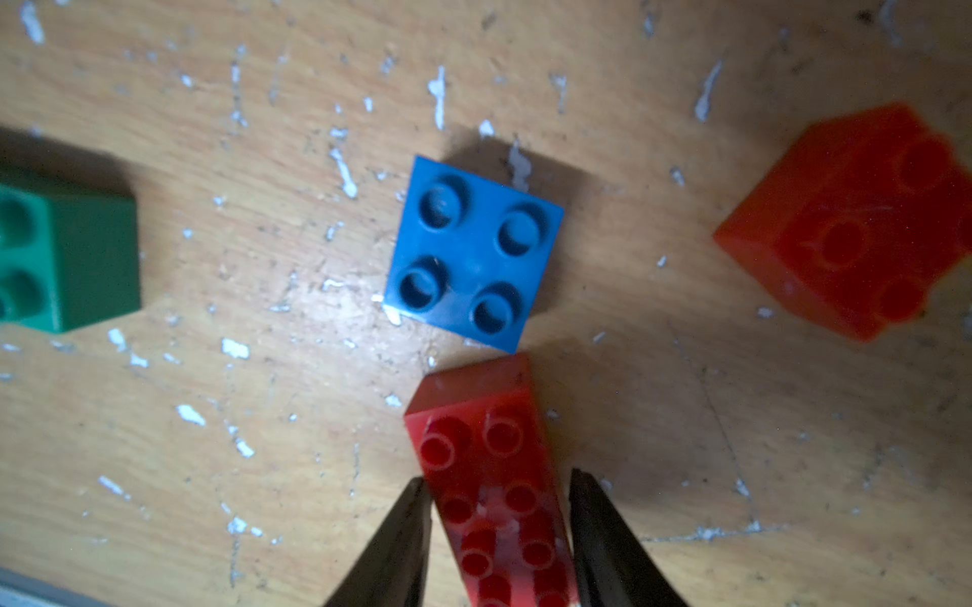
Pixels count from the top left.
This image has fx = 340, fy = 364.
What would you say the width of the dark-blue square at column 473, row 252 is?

It's about 3.2 cm across.

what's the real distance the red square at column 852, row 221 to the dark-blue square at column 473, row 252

Best guess: 7.1 cm.

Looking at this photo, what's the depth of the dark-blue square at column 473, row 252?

The depth is 7.3 cm.

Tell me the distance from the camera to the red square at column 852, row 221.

6.2 cm, roughly.

